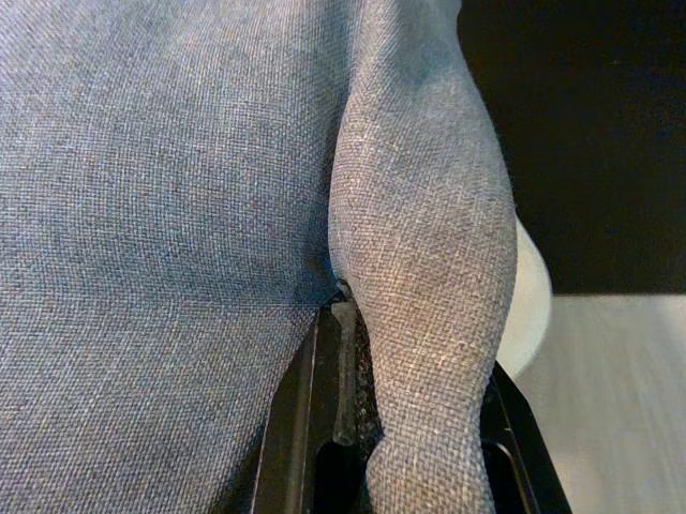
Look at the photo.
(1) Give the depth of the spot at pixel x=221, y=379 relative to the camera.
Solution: 8.7 centimeters
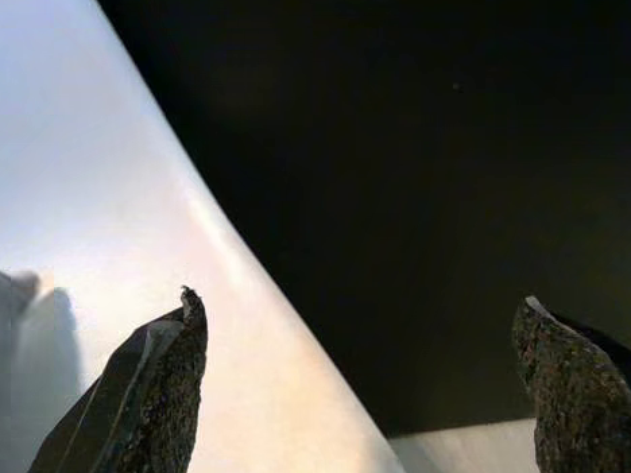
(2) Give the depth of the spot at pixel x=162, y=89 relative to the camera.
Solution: 38.0 centimeters
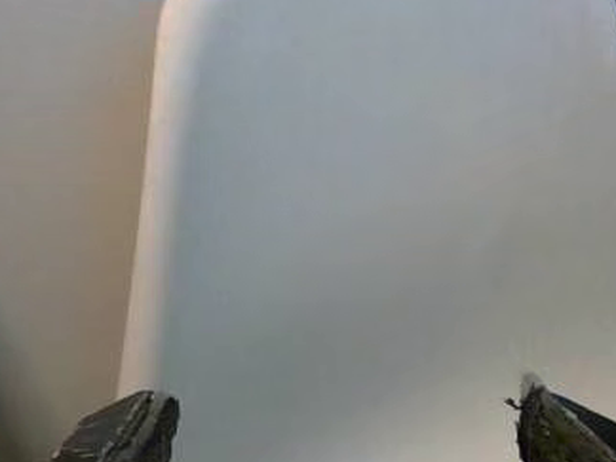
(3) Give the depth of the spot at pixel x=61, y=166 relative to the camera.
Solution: 55.5 centimeters
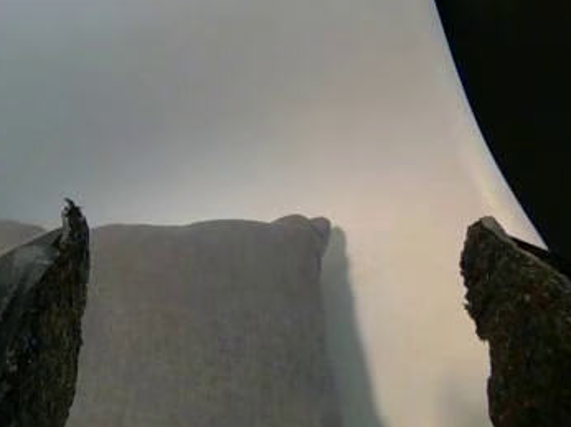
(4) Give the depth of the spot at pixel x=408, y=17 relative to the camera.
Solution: 40.6 centimeters
